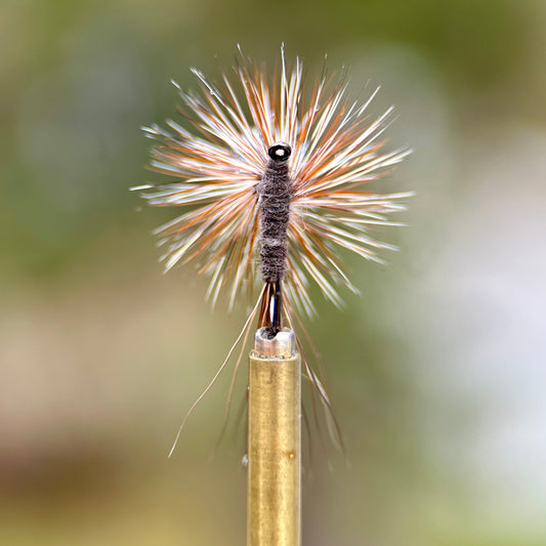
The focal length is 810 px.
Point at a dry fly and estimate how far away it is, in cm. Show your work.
Location: (273, 190)
Edge pixels: (229, 399), (282, 51)
Span in the image = √((282 − 229)² + (399 − 51)²) = 352 px
Real span ≈ 2.2 cm
Distance = focal length × real span / span in the image = 810 × 2.2 / 352 = 5.1 cm
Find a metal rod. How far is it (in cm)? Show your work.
Location: (274, 441)
Edge pixels: (269, 330), (274, 545)
Span in the image = √((274 − 269)² + (545 − 330)²) = 215 px
Real span ≈ 1.2 cm
Distance = focal length × real span / span in the image = 810 × 1.2 / 215 = 4.5 cm
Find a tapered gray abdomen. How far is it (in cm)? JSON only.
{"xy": [275, 213], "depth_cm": 4.7}
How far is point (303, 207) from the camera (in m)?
0.049
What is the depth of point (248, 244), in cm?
5.1
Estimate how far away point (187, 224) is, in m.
0.050
